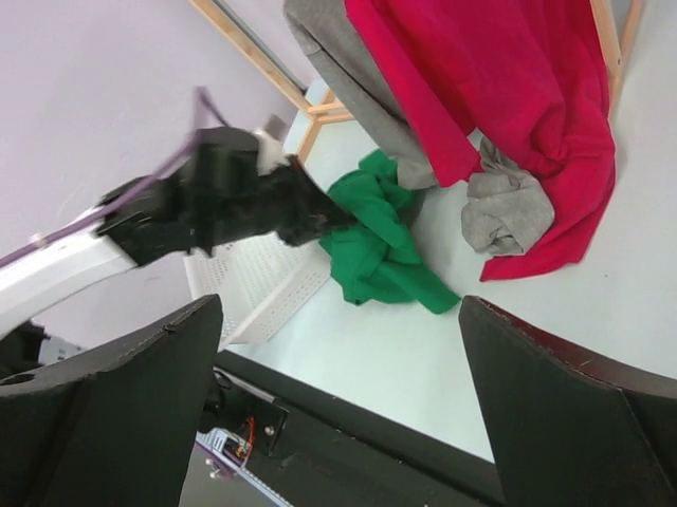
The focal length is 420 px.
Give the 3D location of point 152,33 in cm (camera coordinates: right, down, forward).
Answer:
(-39.2, -45.9, 84.1)

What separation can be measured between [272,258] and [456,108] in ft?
1.714

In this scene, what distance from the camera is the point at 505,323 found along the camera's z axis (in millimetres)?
113

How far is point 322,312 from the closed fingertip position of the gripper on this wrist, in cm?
56.6

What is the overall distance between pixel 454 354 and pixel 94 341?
2.327ft

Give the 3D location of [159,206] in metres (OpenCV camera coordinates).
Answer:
(-0.174, -0.047, 0.390)

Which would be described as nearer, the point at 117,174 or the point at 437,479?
the point at 437,479

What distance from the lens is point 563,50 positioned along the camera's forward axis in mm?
518

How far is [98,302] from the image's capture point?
82.3cm

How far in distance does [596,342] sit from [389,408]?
0.869ft

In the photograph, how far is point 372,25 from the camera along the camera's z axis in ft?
1.069

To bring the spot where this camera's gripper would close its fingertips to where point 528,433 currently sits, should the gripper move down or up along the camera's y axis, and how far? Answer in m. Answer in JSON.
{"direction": "down", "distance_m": 0.025}

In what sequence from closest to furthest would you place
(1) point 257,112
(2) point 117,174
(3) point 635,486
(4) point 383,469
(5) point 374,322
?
(3) point 635,486, (4) point 383,469, (5) point 374,322, (2) point 117,174, (1) point 257,112

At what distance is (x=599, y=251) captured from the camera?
47.8 centimetres

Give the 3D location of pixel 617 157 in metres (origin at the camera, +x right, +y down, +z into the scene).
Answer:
(0.342, -0.123, 0.511)

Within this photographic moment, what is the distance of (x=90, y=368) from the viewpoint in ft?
0.272

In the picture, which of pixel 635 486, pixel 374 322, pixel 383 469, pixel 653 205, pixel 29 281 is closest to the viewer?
pixel 635 486

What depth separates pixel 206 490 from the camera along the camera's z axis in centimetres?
69.2

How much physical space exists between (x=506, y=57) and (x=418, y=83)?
137mm

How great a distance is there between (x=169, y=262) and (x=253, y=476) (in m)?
0.501

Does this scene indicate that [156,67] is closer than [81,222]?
No

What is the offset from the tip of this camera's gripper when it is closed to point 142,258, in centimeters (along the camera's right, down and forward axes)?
(-19.8, -1.5, 25.8)

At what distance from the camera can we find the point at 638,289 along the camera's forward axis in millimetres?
439

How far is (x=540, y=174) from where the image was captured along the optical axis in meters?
0.526

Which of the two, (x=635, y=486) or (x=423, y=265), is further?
(x=423, y=265)

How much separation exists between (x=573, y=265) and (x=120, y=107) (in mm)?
845

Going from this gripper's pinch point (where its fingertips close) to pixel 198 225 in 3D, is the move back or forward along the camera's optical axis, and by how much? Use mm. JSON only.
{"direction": "forward", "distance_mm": 263}
